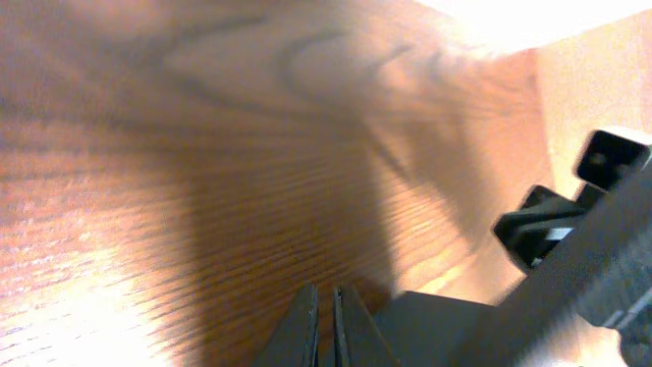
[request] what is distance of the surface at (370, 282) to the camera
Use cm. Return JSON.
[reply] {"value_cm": 29.2}
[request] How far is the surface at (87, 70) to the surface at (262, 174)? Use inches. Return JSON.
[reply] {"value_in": 4.3}
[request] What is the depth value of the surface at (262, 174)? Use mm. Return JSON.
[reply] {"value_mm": 224}
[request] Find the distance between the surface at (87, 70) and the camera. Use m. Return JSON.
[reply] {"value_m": 0.158}
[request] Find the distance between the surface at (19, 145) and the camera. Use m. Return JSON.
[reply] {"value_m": 0.139}
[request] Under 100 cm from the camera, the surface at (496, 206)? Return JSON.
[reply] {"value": true}
